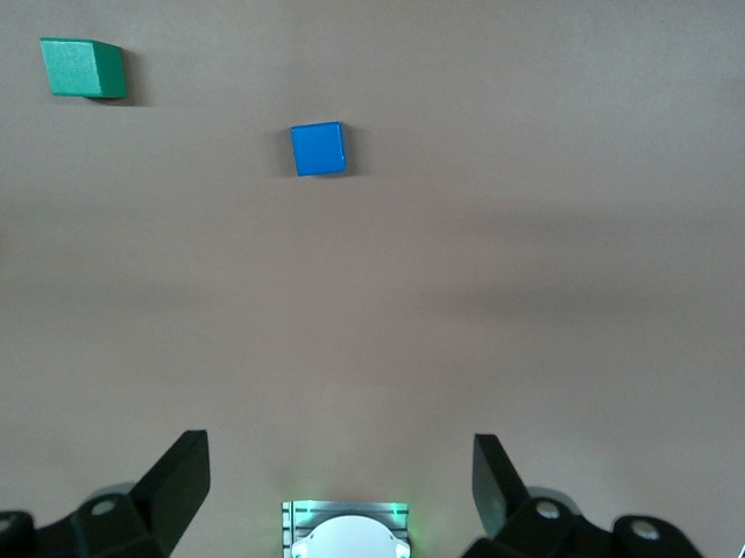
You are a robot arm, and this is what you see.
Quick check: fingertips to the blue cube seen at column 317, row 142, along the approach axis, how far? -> around 315 millimeters
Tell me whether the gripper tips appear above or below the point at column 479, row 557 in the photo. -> above
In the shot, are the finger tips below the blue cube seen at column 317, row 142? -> yes
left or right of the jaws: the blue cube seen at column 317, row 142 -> left
